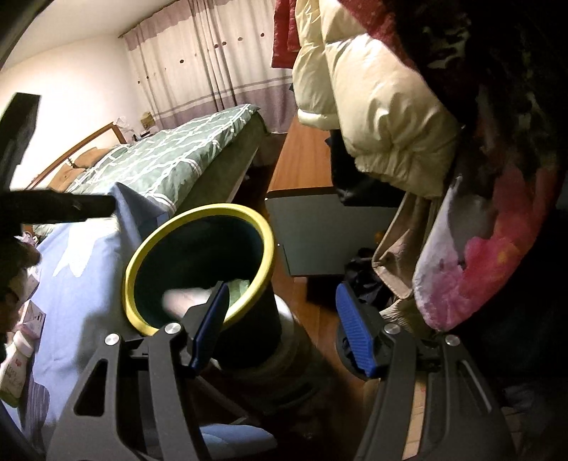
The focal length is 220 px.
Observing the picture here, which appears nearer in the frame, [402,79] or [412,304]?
[402,79]

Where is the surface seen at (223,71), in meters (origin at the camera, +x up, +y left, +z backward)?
(2.098, 0.771, -2.203)

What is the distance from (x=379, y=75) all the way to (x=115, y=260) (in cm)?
37.3

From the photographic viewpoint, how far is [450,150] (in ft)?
0.368

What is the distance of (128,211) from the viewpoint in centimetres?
38.6

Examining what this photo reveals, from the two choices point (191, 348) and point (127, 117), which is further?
point (127, 117)

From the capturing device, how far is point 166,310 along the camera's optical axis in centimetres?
30.8

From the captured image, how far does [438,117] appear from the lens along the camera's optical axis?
9.9 cm

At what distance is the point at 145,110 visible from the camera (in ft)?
8.373

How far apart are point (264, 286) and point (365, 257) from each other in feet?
1.784

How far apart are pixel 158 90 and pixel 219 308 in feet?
11.801

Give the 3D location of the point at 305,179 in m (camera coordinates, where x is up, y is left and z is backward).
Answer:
(0.148, -0.065, -0.605)

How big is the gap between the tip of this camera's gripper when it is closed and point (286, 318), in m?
0.340

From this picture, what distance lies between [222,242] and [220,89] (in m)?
2.875

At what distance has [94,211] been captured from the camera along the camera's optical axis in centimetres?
11.3

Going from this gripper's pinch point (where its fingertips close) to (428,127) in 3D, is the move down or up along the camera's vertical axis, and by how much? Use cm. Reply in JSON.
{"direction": "up", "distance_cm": 10.5}

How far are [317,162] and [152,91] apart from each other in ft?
10.726

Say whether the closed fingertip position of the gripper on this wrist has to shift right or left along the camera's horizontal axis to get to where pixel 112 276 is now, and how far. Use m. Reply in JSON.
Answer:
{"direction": "left", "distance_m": 0.227}

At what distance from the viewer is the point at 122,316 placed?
19.8 cm

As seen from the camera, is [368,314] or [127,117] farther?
[127,117]

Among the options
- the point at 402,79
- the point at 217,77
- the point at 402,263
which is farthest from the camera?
the point at 217,77

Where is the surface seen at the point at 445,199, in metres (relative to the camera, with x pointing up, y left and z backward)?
(0.023, -0.115, -0.121)

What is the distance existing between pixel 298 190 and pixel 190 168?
606 mm

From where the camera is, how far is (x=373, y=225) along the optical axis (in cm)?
60.7

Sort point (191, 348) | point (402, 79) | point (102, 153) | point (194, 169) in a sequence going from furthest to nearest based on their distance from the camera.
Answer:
point (102, 153)
point (194, 169)
point (402, 79)
point (191, 348)

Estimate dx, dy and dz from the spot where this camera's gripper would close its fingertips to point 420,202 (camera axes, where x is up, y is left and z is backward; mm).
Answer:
(65, -132, -50)

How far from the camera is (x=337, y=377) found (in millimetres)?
651
